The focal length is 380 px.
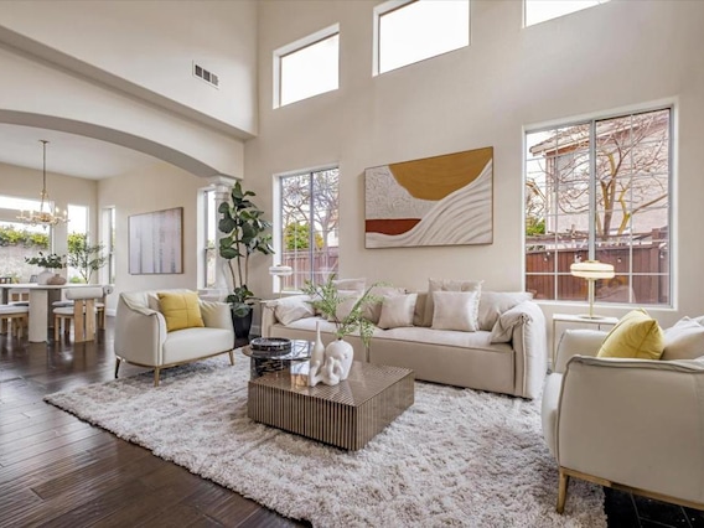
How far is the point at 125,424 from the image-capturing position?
2.42 meters

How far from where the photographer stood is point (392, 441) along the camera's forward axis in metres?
2.20

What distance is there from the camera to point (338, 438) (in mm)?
2081

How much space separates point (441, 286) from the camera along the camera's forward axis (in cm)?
394

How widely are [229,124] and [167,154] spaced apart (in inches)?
38.8

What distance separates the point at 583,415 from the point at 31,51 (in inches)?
202

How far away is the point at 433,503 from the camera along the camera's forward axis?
1645 mm

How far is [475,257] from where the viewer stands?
4170 millimetres

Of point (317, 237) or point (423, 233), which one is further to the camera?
point (317, 237)

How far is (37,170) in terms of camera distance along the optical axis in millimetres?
7700

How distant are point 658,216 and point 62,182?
10.4m

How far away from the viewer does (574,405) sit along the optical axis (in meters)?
1.52

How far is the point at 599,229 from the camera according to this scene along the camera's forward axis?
12.3 feet

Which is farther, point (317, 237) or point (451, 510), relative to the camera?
point (317, 237)

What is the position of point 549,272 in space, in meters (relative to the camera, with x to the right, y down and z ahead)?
(2.06, 0.08, 3.96)

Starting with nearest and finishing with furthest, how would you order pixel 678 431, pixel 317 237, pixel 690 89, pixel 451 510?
pixel 678 431, pixel 451 510, pixel 690 89, pixel 317 237

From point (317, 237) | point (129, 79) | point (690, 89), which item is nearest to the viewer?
point (690, 89)

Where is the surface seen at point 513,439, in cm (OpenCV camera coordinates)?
(96, 104, 225)

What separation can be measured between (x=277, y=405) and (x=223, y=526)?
0.80 metres

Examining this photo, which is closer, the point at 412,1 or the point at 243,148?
the point at 412,1

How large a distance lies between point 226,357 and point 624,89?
4.80 meters

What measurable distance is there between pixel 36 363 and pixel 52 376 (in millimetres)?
704

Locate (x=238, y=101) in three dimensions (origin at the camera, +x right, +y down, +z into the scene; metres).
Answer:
(-1.70, -2.45, 5.59)
